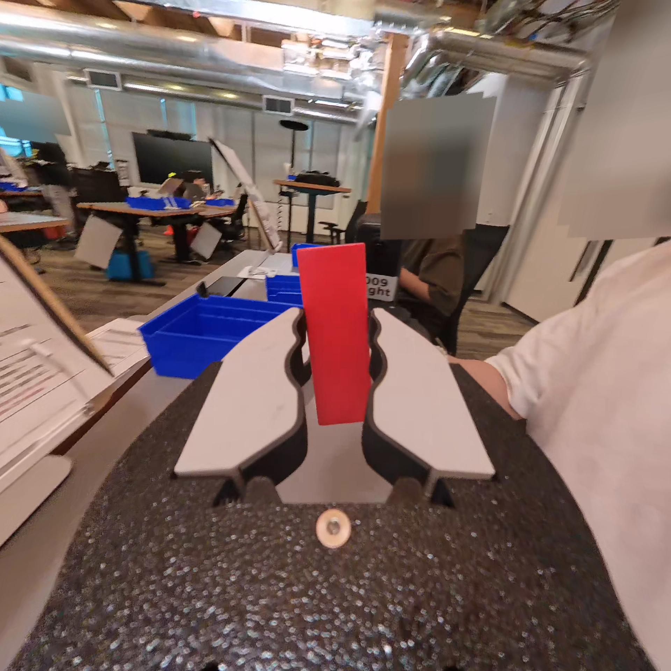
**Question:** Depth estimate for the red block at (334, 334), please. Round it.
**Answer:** Approximately 13 cm

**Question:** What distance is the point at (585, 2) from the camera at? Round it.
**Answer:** Approximately 268 cm

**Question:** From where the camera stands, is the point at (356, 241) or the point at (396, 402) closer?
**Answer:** The point at (396, 402)

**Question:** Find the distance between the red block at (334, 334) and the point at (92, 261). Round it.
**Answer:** Approximately 372 cm

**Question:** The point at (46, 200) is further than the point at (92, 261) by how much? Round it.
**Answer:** Approximately 100 cm

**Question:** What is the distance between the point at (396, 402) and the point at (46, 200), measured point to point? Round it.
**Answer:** Approximately 577 cm

